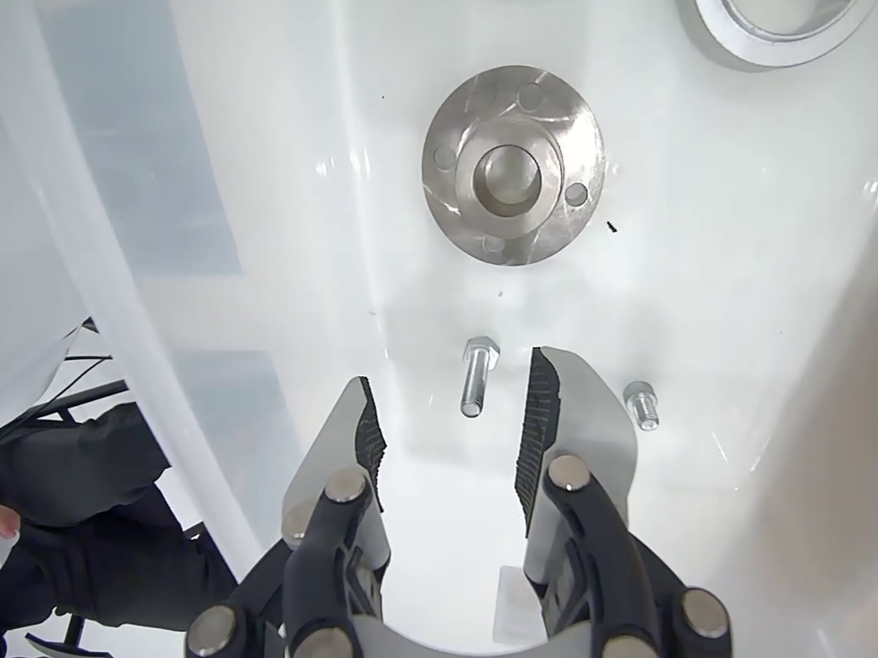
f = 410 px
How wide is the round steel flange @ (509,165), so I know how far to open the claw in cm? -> The round steel flange @ (509,165) is roughly 5.6 cm across.
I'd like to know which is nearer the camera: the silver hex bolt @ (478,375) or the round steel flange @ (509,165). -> Comparing the silver hex bolt @ (478,375) and the round steel flange @ (509,165), the smaller distance from the camera belongs to the round steel flange.
